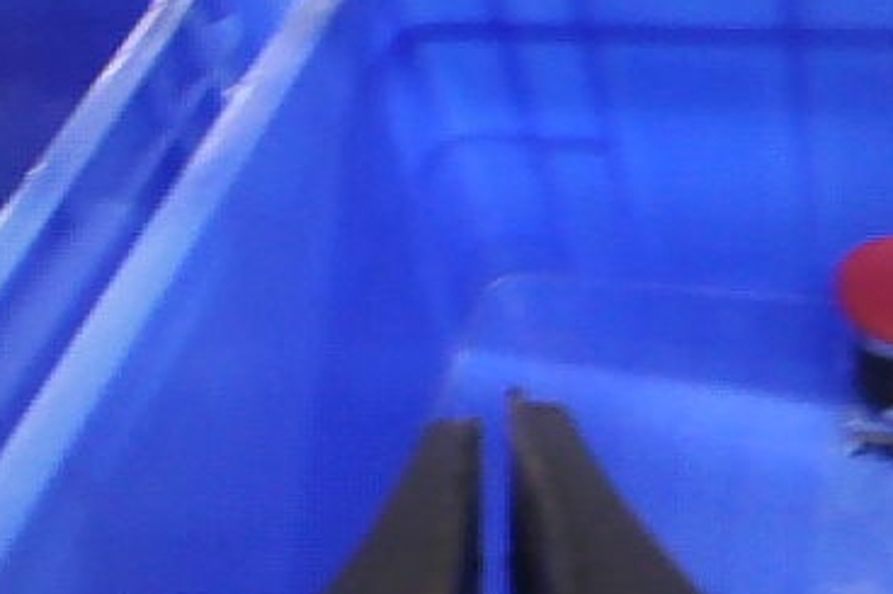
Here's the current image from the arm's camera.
Input: is the gripper right of the blue box at pixel (x=1, y=95)
Return JSON.
Output: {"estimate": true}
Input: Compute the distance along the gripper's forward axis from the finger tips to the blue box at pixel (x=1, y=95). Give it in mm. Return JSON.
Output: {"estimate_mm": 387}
Input: side-to-side offset of the blue crate at pixel (x=578, y=168) from fingertips
Give it in mm. Return JSON. Use signs: + is right.
Output: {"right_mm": 34}
Input: How much does the wrist need to advance for the fingertips to be even with the blue crate at pixel (x=578, y=168)? Give it in mm. Return JSON.
Output: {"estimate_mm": 303}
